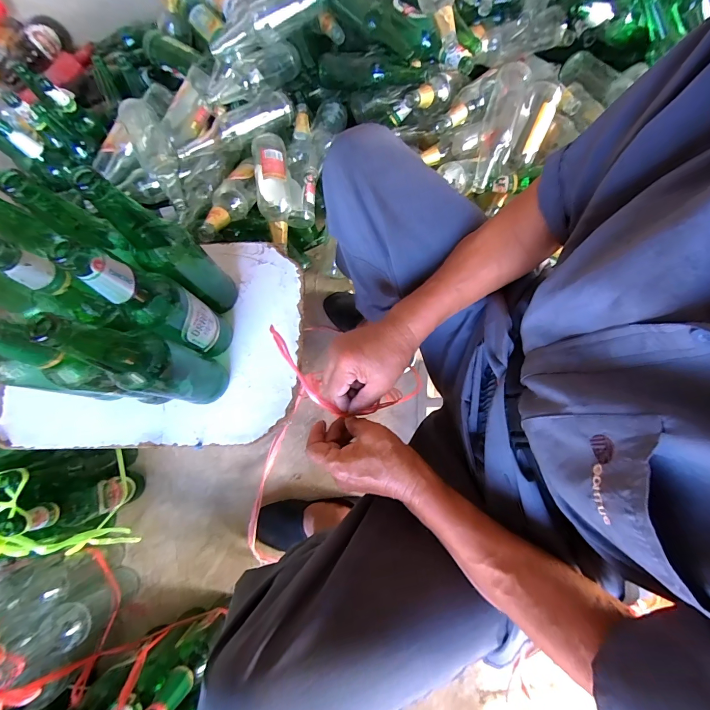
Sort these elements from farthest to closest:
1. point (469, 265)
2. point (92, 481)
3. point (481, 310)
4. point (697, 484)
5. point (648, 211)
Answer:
point (92, 481), point (481, 310), point (469, 265), point (648, 211), point (697, 484)

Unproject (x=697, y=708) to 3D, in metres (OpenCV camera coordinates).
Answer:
(0.178, 0.183, 0.179)

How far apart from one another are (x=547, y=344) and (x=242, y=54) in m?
0.801

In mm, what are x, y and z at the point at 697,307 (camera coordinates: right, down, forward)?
(171, -24, 164)

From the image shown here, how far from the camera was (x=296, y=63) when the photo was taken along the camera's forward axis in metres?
0.747

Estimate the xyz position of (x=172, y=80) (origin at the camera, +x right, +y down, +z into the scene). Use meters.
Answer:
(-0.416, -0.635, 0.810)

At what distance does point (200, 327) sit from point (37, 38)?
1.046m

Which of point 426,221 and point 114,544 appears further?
point 114,544

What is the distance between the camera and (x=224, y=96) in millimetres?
669

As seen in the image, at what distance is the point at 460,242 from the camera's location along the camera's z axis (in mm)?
408

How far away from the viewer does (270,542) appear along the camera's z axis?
0.721 meters

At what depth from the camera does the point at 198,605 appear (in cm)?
73.7

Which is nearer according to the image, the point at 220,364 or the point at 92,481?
the point at 220,364

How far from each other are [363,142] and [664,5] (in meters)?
0.798

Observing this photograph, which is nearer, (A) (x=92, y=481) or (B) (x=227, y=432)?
(B) (x=227, y=432)

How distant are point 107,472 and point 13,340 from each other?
19.83 inches

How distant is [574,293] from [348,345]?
0.737ft

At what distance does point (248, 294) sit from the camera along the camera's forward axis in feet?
1.876

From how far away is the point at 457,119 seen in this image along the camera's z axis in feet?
2.225

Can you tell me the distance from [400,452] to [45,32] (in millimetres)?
1322

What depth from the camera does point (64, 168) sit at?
0.797 m

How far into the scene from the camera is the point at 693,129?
0.198 meters

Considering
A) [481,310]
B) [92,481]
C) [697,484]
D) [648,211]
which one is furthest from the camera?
[92,481]
